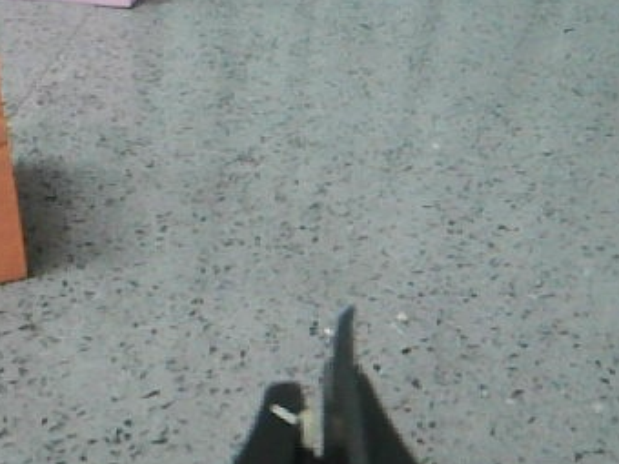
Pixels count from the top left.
Measured in 3D, the distance from pixel (x=530, y=79) to pixel (x=304, y=11) is 0.112 metres.
Looking at pixel (x=514, y=421) and pixel (x=534, y=288), what sits nearer the lens is pixel (x=514, y=421).
From the camera's viewpoint, the closer of pixel (x=508, y=448) and pixel (x=304, y=11) is pixel (x=508, y=448).
In camera coordinates, pixel (x=297, y=50) has a depth of 0.375 metres.
The camera is separated from pixel (x=352, y=292) by 0.240 metres.
The actual distance between pixel (x=508, y=448) and pixel (x=534, y=288) is close to 0.060 metres.
Between pixel (x=514, y=421) and pixel (x=297, y=50), the distance is 0.214 metres.
